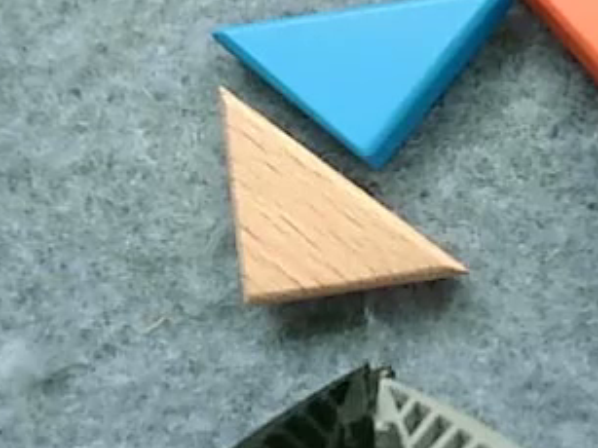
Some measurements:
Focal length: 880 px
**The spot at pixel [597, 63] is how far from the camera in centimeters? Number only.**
12.6

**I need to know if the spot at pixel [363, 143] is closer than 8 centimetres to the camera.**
No.

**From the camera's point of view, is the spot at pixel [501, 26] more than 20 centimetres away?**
No.

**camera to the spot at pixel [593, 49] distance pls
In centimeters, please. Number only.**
12.6

